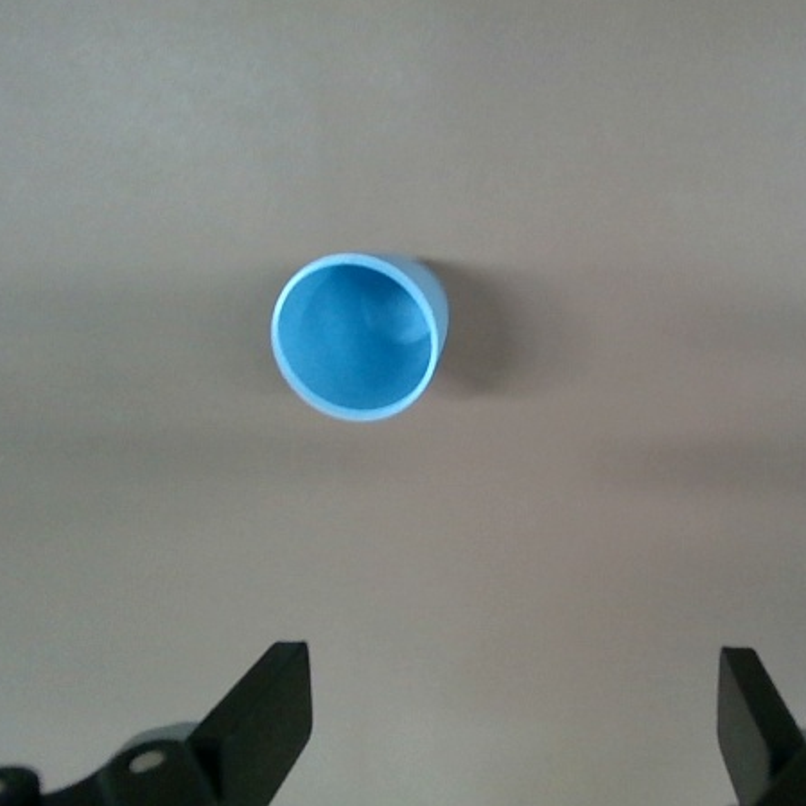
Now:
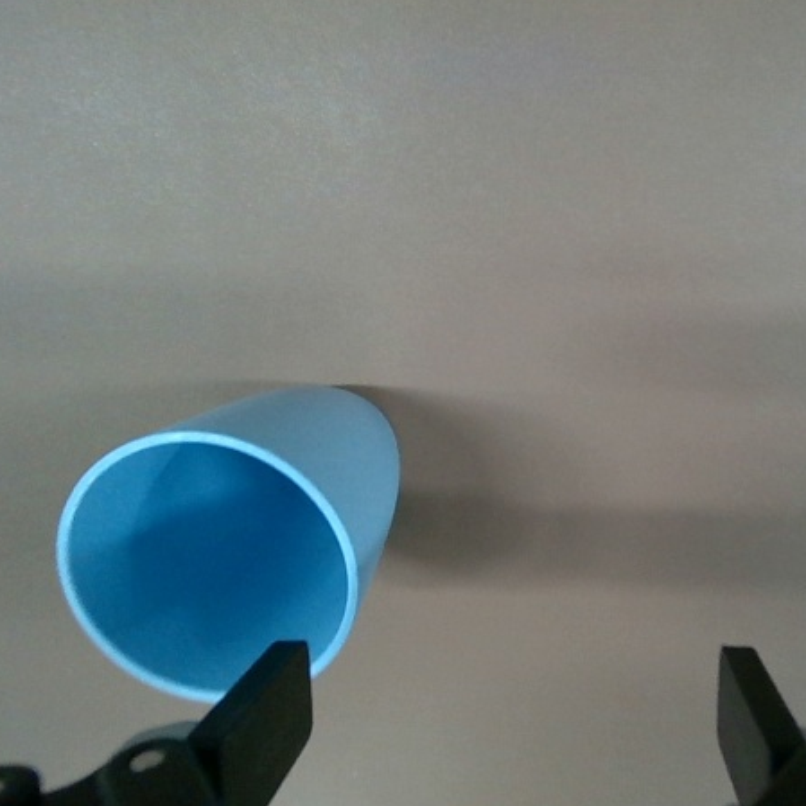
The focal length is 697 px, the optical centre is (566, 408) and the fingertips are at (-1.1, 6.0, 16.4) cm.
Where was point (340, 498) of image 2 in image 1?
[430, 302]
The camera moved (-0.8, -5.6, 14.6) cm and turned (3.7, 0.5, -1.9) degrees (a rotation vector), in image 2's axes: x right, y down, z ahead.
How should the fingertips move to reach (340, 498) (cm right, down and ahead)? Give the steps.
In image 1: (430, 302)
Lens distortion: small
Without the rotation = (430, 302) rotated by (-3.7, -0.5, 1.9) degrees = (428, 343)
Disparity in y = 343 - 498 = -155 px
Pixels from centre = 343 - 408 = -65 px
Depth = (focal length * move down - pixels from centre * move ahead) / disparity = (697 * (-5.6) - (-65) * 14.6) / (-155) = (-3903.2 - (-949)) / (-155) = -2954.2 / (-155) = 19.1 cm
Right of the camera = (x - centre x) * depth / focal length = (340 - 566) * 19.1 / 697 = -6.2 cm
Down from the camera = (y - centre y) * depth / focal length = (498 - 408) * 19.1 / 697 = 2.5 cm
Offset = (right, down, depth) - fingertips = (-6.2, 2.5, 19.1) - (-1.1, 6.0, 16.4) = (-5.1, -3.5, 2.7) cm
Between the fingers? no
